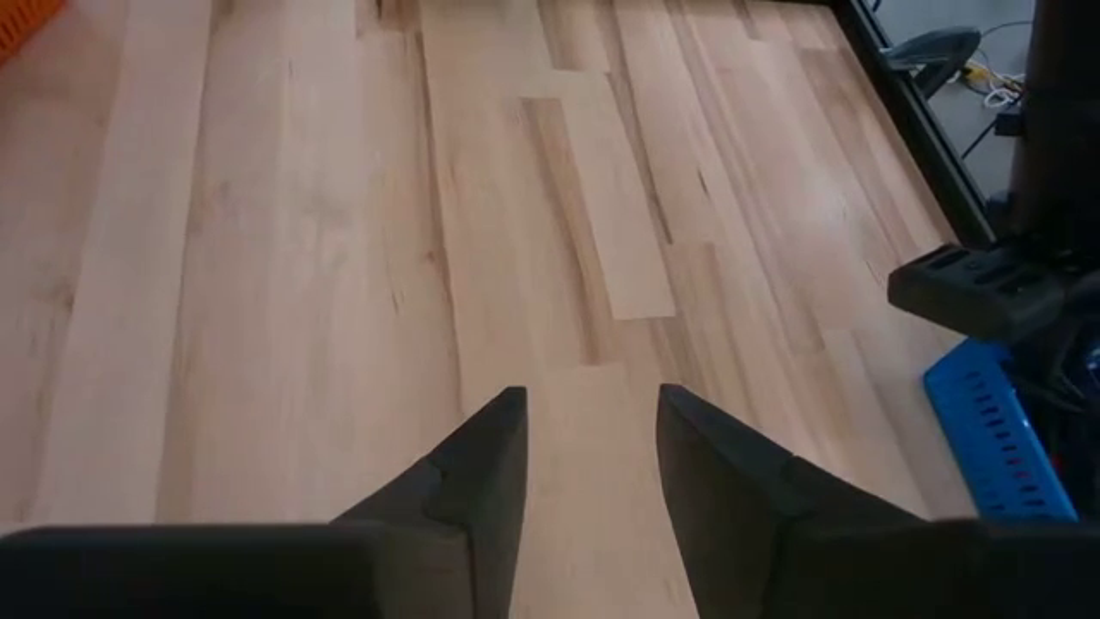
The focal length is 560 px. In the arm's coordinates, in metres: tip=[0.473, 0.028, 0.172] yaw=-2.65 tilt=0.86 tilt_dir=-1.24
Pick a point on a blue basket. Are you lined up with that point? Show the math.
Blue basket: at (1018, 490)
Going straight down, the gripper lands at: (499, 524)
Offset right in the picture ~ 0.273 m
Offset up in the picture ~ 0.019 m
Picture right, in the arm's axes = (cos(yaw), sin(yaw)) = (cos(-2.65), sin(-2.65)) = (-0.882, -0.472)
Picture up, in the arm's axes = (-sin(yaw), cos(yaw)) = (0.472, -0.882)
Move = offset right * picture right + offset up * picture up = 0.273 * (-0.882, -0.472) + 0.019 * (0.472, -0.882) = (-0.232, -0.146) m
New position = tip + move = (0.473, 0.028) + (-0.232, -0.146) = (0.241, -0.118) m
Length of the move = sqrt((-0.232)**2 + (-0.146)**2) = 0.274 m
Lined up (within 0.02 m)? 0.274 >= 0.02, so no
